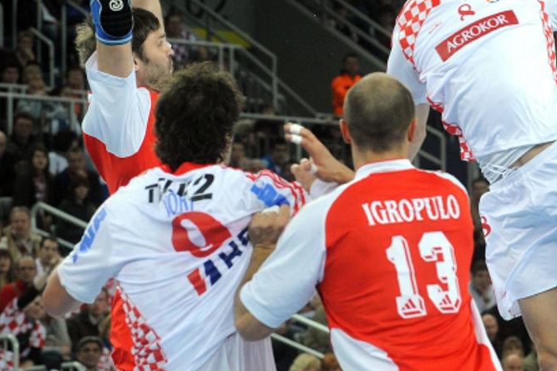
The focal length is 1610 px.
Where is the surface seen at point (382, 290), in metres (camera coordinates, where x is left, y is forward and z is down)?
(-0.34, 5.26, 0.34)

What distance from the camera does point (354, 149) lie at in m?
5.44

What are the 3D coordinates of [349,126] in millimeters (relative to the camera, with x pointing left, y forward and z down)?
(-240, 5422, -199)

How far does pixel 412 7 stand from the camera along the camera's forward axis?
23.7 ft

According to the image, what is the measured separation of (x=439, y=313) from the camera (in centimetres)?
528

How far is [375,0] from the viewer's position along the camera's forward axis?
2336 centimetres

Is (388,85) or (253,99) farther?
(253,99)

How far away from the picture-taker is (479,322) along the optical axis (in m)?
5.49

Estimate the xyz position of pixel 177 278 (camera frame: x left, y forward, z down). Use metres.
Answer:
(0.34, 5.48, 0.32)

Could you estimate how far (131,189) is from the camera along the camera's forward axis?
18.3 ft

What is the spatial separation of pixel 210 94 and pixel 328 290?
79 cm

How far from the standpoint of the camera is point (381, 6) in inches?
912

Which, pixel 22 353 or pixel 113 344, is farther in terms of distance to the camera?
pixel 22 353

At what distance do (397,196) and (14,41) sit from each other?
14157 millimetres

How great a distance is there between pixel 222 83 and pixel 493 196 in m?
1.96

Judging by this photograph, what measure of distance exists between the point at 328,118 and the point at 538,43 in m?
11.2

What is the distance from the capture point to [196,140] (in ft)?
18.2

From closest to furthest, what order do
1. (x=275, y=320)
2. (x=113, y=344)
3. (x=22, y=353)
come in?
(x=275, y=320) → (x=113, y=344) → (x=22, y=353)

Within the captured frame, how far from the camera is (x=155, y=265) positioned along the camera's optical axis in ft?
18.0

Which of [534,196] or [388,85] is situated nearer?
[388,85]

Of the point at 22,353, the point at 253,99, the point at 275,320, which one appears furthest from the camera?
the point at 253,99

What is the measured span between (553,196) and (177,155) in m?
2.00

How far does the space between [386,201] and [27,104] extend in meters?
11.6
